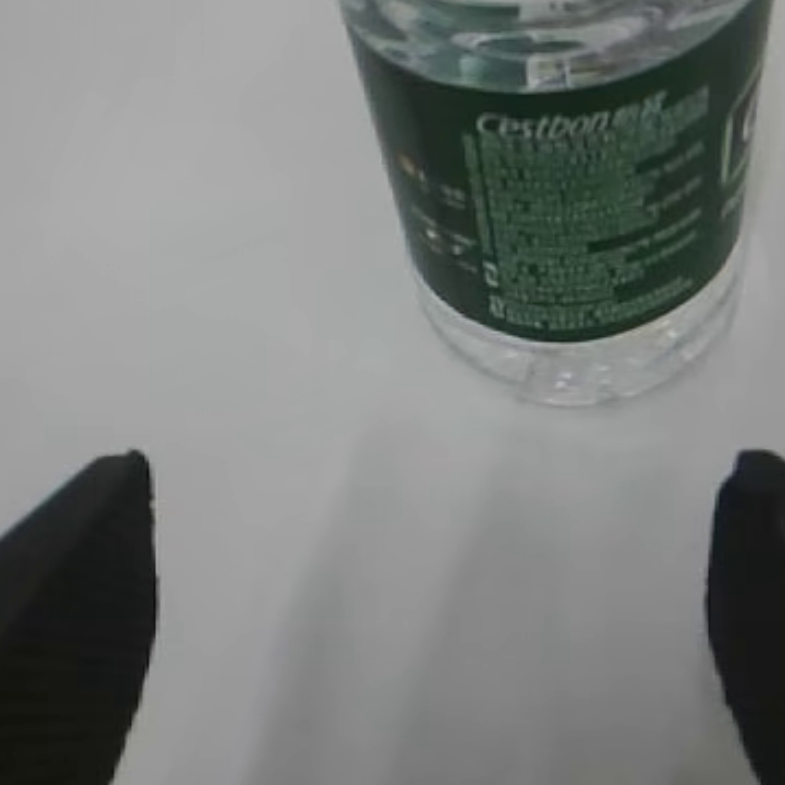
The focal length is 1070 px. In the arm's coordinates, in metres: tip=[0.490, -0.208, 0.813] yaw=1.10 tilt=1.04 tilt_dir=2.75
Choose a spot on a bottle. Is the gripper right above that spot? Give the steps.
Bottle: at (573, 152)
Spot straight below the gripper: (472, 642)
Gap right in the picture ~ 0.021 m
Gap up in the picture ~ 0.041 m
Picture right, in the arm's axes = (cos(yaw), sin(yaw)) = (cos(1.10), sin(1.10)) = (0.454, 0.891)
Picture up, in the arm's axes = (-sin(yaw), cos(yaw)) = (-0.891, 0.454)
Move = gap right * picture right + gap up * picture up = 0.021 * (0.454, 0.891) + 0.041 * (-0.891, 0.454) = (-0.027, 0.037) m
Target = tip + move = (0.490, -0.208) + (-0.027, 0.037) = (0.463, -0.171) m
Length of the move = sqrt((-0.027)**2 + 0.037**2) = 0.046 m
Lined up (within 0.02 m)? 0.046 >= 0.02, so no
